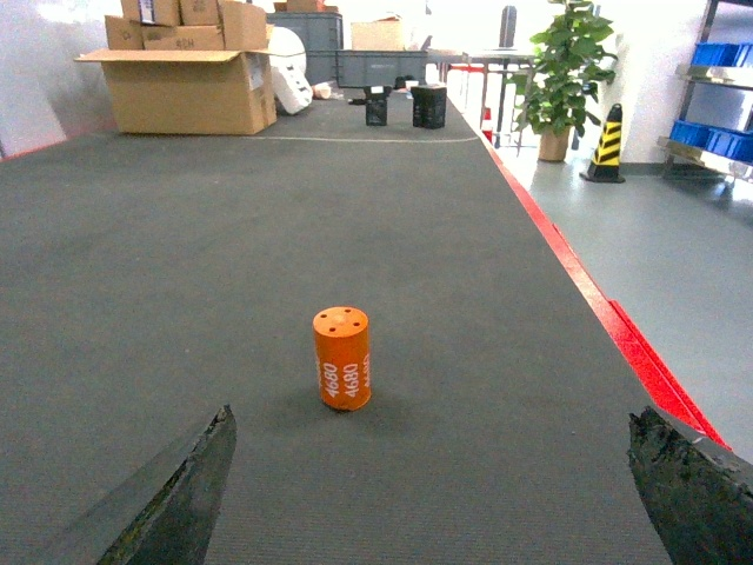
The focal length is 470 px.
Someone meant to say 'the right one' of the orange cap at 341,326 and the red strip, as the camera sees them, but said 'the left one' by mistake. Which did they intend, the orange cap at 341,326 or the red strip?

The red strip.

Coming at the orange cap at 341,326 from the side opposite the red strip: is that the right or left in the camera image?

Left.

